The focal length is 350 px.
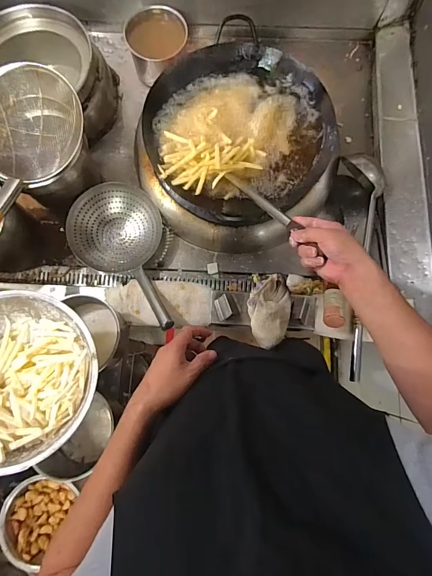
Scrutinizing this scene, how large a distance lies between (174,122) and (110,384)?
2.080 ft

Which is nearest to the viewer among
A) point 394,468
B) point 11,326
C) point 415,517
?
point 415,517

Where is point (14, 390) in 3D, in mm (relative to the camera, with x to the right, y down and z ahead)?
(-364, 185, 627)

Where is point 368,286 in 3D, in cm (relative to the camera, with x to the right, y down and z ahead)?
(22.1, -0.2, 50.2)

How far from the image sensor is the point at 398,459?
264 millimetres

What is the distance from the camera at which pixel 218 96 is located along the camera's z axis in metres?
0.86

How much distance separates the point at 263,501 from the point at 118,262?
79.2 centimetres

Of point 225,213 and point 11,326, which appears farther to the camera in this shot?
point 225,213

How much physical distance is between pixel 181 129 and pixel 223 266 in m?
0.36

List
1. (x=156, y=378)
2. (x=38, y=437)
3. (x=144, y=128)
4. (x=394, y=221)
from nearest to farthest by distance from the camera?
1. (x=156, y=378)
2. (x=38, y=437)
3. (x=144, y=128)
4. (x=394, y=221)

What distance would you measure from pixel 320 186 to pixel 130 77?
68.1cm

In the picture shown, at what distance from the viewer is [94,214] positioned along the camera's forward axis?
910 mm

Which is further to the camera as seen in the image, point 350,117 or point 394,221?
point 350,117

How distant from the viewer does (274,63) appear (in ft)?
2.78

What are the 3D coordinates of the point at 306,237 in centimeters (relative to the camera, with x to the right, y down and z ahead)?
(14.5, -8.2, 55.6)

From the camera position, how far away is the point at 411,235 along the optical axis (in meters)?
0.86

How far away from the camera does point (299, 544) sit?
216 mm

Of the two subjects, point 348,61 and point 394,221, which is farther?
point 348,61

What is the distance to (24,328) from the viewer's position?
68.9cm

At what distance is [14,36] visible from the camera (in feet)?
3.04

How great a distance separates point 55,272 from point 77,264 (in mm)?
66

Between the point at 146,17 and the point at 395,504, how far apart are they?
1191 mm

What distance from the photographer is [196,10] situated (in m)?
1.03
